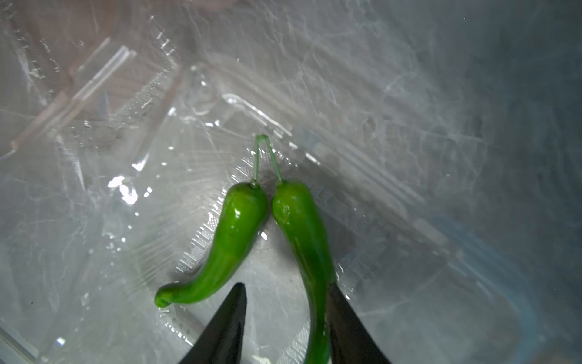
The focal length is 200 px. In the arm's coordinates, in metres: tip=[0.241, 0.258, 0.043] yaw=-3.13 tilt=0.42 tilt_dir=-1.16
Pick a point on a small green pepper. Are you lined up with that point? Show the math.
Small green pepper: pixel (296, 214)
Where the gripper would land: (295, 262)
Offset right in the image ≈ 0.002 m
Offset up in the image ≈ 0.034 m
Image right, in the arm's axes = (cos(yaw), sin(yaw)) = (cos(-3.13), sin(-3.13)) = (-1.000, -0.012)
Image up, in the arm's axes = (-sin(yaw), cos(yaw)) = (0.012, -1.000)
Move = offset right × image right + offset up × image up = 0.002 × (-1.000, -0.012) + 0.034 × (0.012, -1.000) = (-0.002, -0.034) m
Target = tip + move = (0.241, 0.258) + (-0.002, -0.034) = (0.239, 0.224) m
Length of the move = √((-0.002)² + (-0.034)²) = 0.034 m
Lined up (within 0.02 m)? 0.034 ≥ 0.02, so no
